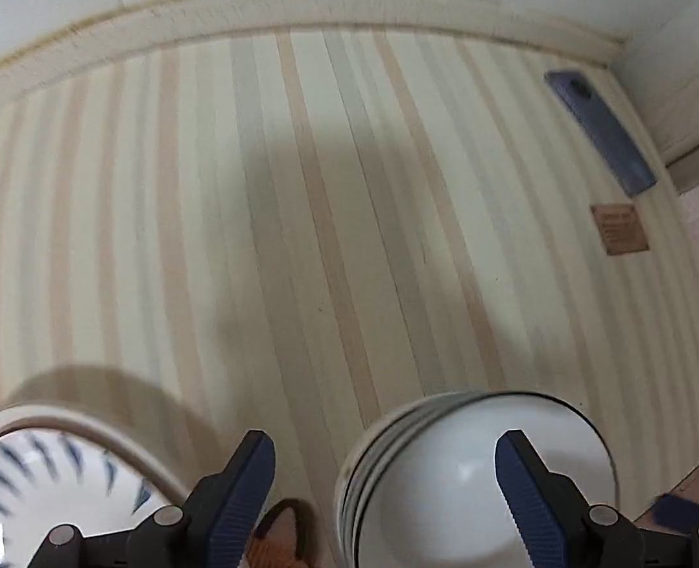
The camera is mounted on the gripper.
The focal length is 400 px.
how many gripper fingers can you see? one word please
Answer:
two
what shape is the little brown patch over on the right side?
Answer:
roughly square
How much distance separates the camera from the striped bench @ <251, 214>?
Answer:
23.5 centimetres.
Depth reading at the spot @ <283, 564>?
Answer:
17.9 centimetres.
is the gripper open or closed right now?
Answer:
it's open
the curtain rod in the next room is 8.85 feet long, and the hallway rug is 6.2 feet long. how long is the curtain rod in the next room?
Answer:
8.85 feet
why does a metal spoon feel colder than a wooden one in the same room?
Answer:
metal conducts heat away from your hand faster than wood does.
